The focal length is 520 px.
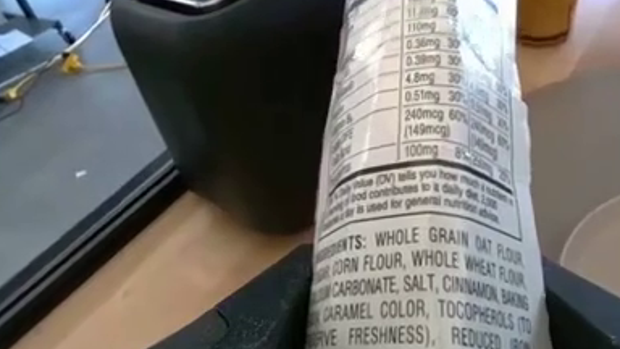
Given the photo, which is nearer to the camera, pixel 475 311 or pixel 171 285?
pixel 475 311

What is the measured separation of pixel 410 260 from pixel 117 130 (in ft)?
7.04

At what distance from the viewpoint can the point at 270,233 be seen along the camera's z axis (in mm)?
376

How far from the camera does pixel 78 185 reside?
6.182ft

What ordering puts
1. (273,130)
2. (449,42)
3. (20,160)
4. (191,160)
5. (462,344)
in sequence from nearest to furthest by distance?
(462,344)
(449,42)
(273,130)
(191,160)
(20,160)

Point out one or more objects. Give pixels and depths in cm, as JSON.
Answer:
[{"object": "narrow side panel", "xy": [427, 118], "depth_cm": 8.9}]

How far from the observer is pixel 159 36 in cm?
30.7

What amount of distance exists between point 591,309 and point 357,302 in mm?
34

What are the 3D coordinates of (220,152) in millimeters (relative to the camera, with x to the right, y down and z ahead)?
(-56, -14, 343)

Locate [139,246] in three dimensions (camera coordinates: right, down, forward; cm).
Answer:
(-12.5, 5.3, 40.2)

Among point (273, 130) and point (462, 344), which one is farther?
point (273, 130)

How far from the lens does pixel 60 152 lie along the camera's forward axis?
204.9 cm

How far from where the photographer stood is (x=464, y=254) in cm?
7.6

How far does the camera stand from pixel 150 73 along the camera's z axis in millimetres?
337

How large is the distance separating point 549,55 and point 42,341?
17.89 inches

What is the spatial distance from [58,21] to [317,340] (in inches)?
122.02

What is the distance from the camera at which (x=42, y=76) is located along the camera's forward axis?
2.53 metres

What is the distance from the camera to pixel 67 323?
0.37 metres
